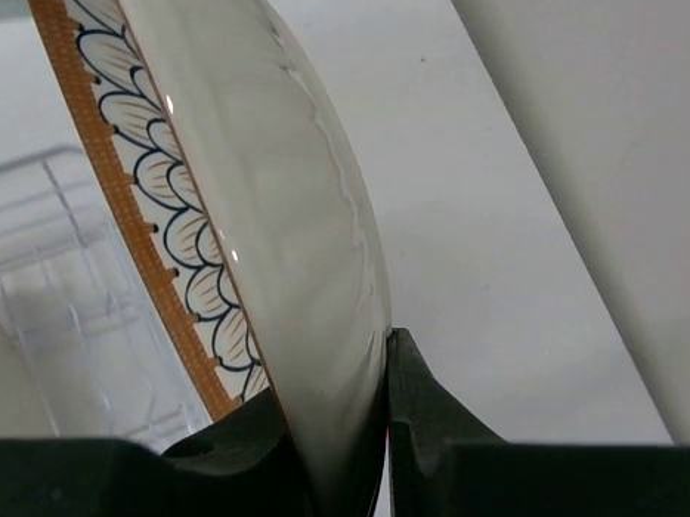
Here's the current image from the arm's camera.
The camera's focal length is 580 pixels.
**Distance of the brown-rimmed plate @ (243, 213) from the lens (cm)?**
9

**Verify: the spot at (191, 307) has smaller depth from the camera than the spot at (76, 232). Yes or no?**
Yes.

**distance camera the spot at (576, 392)
Use cm.**
52

**Range to the spot at (390, 287) (cm)?**
52

**What's the depth of the spot at (683, 281) in this frame (cm)?**
47

**What's the range from the camera to the spot at (18, 322) (cm)?**
46

**Find the distance between the spot at (612, 368) and the camera. Use cm.**
53

